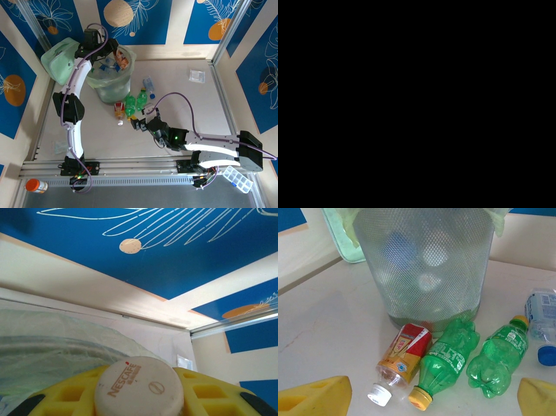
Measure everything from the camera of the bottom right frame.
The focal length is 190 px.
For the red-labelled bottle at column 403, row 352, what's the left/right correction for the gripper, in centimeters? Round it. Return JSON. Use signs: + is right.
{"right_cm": -5}
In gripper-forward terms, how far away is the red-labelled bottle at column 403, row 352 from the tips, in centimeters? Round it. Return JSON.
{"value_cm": 16}
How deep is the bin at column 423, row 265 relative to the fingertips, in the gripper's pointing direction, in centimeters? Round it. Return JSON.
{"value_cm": 20}
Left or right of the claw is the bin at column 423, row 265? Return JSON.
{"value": "left"}
